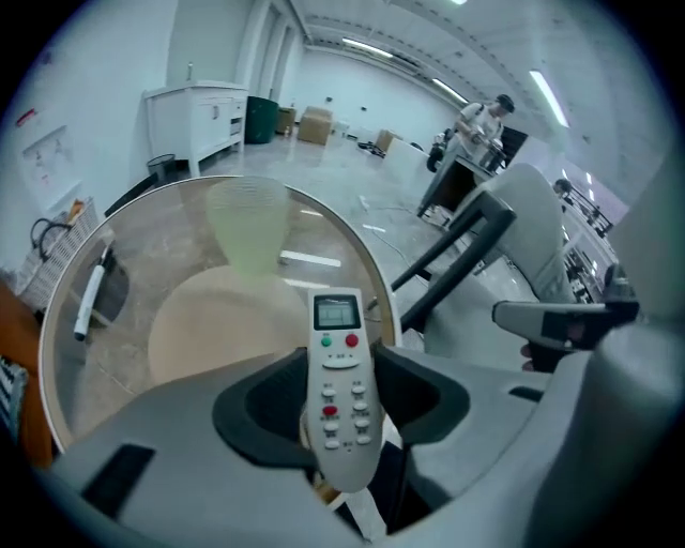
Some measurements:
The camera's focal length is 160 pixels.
1. The surface at <455, 168> is how far from the surface at <427, 259>?
a. 2.5 feet
b. 5.1 feet
c. 0.6 feet
d. 1.3 feet
b
2. The surface at <361, 135> is how far from the surface at <306, 162>?
a. 13.9 feet
b. 20.1 feet
a
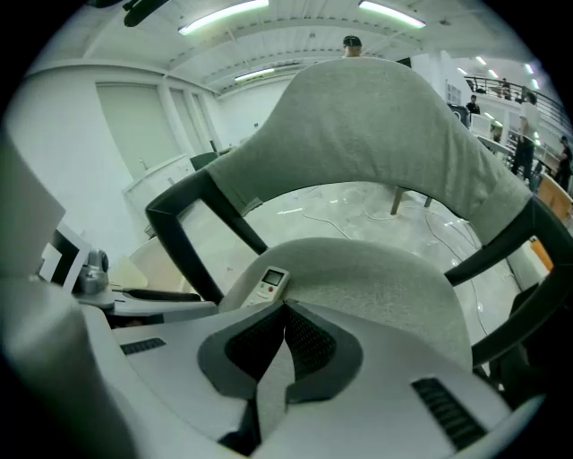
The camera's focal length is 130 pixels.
3. The surface at <395, 264> is how far from the surface at <383, 155>?
a. 1.4 feet
b. 0.7 feet
b
4. The surface at <229, 314> is how far from the surface at <197, 261>?
a. 0.1 feet
b. 0.5 feet
c. 0.3 feet
d. 1.0 feet
b
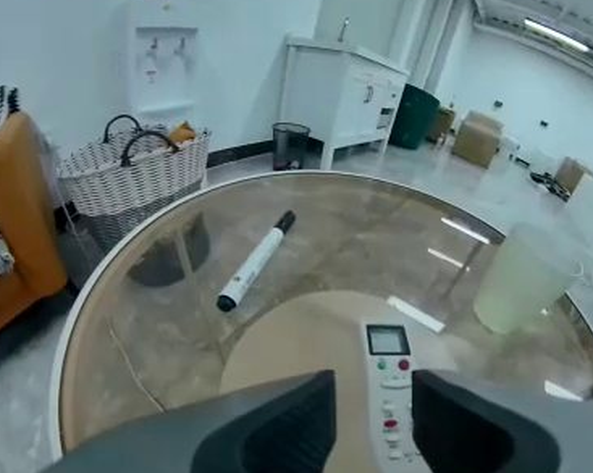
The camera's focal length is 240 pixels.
5. The surface at <506, 204> is how far from the surface at <385, 117>?
a. 8.3 feet
b. 1.4 feet
c. 4.5 feet
d. 2.5 feet
c
6. The surface at <482, 91> is how far from the surface at <551, 149>?
a. 3.1 feet
b. 6.7 feet
b
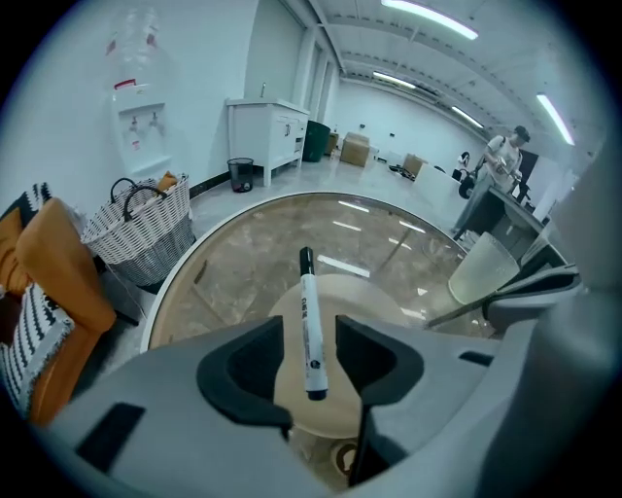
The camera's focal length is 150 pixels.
7. The surface at <427, 212> is how far from the surface at <225, 190>?
a. 16.8 feet
b. 8.3 feet
c. 34.2 feet
b
8. The surface at <398, 266> is how far from the surface at <361, 184>?
a. 6.1 feet
b. 0.7 feet
c. 3.0 feet
d. 1.5 feet
a
